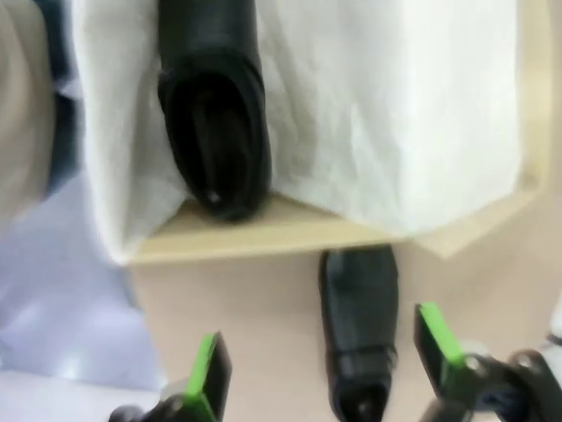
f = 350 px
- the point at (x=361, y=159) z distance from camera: 0.24m
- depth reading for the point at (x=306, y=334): 0.41m
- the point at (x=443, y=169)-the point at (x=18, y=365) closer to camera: the point at (x=443, y=169)
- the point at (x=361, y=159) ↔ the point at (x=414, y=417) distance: 0.48m
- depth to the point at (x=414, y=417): 0.48m
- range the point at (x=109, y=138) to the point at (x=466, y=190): 0.28m
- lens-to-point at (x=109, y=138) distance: 0.23m
